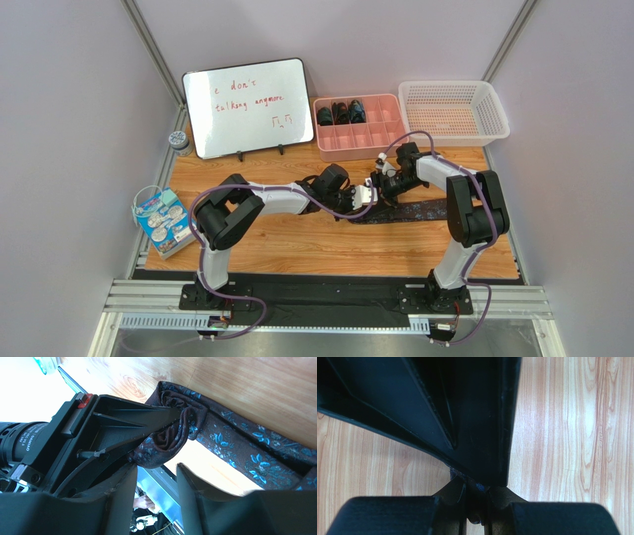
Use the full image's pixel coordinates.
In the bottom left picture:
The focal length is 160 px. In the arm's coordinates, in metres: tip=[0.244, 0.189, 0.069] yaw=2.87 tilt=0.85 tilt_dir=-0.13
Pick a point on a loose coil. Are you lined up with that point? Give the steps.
Loose coil: at (173, 433)
Where the gripper would land if it went straight down: (189, 437)
Error right in the image ≈ -0.001 m
Error up in the image ≈ 0.027 m
Image right, in the arm's axes = (cos(yaw), sin(yaw)) = (cos(2.87), sin(2.87)) = (-0.963, 0.268)
Image up, in the arm's axes = (-sin(yaw), cos(yaw)) = (-0.268, -0.963)
Move = error right × image right + error up × image up = -0.001 × (-0.963, 0.268) + 0.027 × (-0.268, -0.963) = (-0.006, -0.026) m
Target = tip + move = (0.244, 0.189) + (-0.006, -0.026) = (0.238, 0.163) m
Distance to move = √((-0.006)² + (-0.026)²) = 0.027 m
Lined up (within 0.02 m)? 0.027 ≥ 0.02, so no
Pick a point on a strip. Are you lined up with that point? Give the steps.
Strip: at (242, 444)
Where the gripper would land if it went straight down: (189, 437)
Error right in the image ≈ 0.044 m
Error up in the image ≈ 0.030 m (measured in the arm's xy plane; from this camera angle, the point appears below the landing spot)
Image right, in the arm's axes = (cos(yaw), sin(yaw)) = (cos(2.87), sin(2.87)) = (-0.963, 0.268)
Image up, in the arm's axes = (-sin(yaw), cos(yaw)) = (-0.268, -0.963)
Move = error right × image right + error up × image up = 0.044 × (-0.963, 0.268) + 0.030 × (-0.268, -0.963) = (-0.050, -0.017) m
Target = tip + move = (0.244, 0.189) + (-0.050, -0.017) = (0.194, 0.172) m
Distance to move = √((-0.050)² + (-0.017)²) = 0.053 m
Lined up (within 0.02 m)? 0.053 ≥ 0.02, so no
